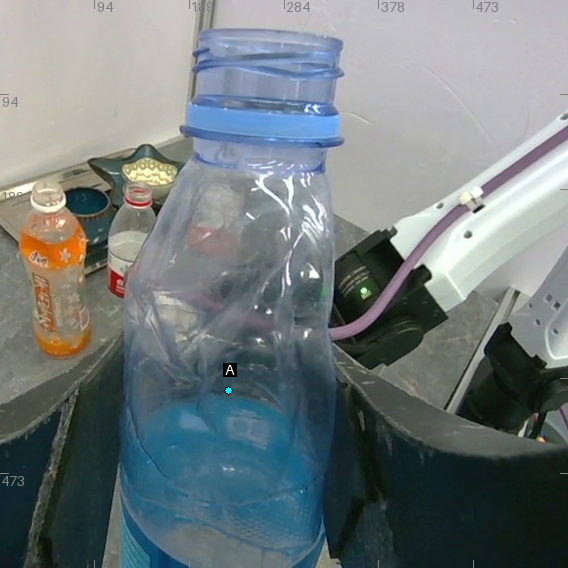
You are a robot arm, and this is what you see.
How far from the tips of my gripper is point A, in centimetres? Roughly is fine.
5 cm

